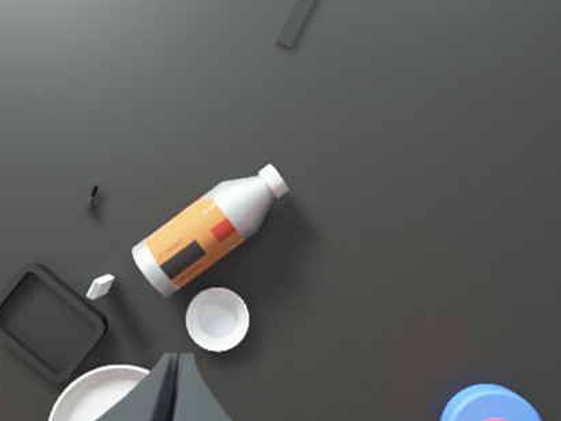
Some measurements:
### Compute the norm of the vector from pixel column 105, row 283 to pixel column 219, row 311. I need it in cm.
11.3 cm

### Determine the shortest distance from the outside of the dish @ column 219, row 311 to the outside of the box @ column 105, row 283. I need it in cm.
7.9 cm

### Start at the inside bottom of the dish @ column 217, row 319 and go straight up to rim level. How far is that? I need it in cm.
1.0 cm

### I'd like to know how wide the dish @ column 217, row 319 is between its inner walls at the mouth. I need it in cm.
5.7 cm

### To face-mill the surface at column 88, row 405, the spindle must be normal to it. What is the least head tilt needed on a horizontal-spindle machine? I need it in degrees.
90°

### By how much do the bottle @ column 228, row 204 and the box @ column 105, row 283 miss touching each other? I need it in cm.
3.7 cm

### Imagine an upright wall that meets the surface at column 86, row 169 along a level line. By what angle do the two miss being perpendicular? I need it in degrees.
0°

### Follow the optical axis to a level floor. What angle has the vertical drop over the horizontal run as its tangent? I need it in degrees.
87°

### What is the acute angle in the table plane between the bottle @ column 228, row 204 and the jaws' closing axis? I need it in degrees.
36°

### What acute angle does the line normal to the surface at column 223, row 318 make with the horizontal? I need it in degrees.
90°

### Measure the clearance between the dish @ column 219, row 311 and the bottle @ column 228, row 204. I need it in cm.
1.8 cm

